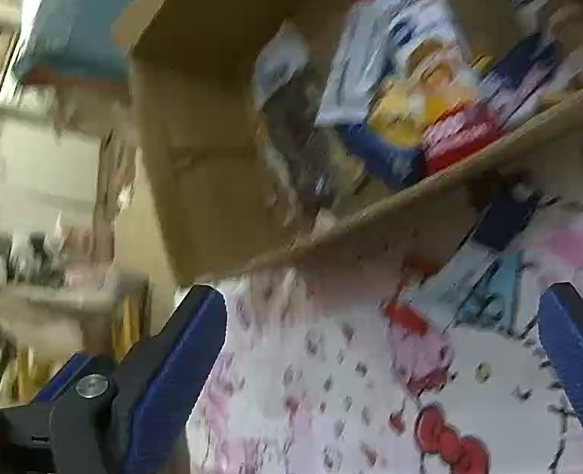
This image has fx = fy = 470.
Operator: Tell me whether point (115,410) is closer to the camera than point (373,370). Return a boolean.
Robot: True
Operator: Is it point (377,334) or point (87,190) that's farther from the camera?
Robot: Point (87,190).
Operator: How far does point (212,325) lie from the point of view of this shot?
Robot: Around 111 mm.
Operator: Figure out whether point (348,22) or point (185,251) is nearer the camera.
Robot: Point (348,22).
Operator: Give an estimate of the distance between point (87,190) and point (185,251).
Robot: Around 2605 mm.
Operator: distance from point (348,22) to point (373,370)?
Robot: Around 215 mm.
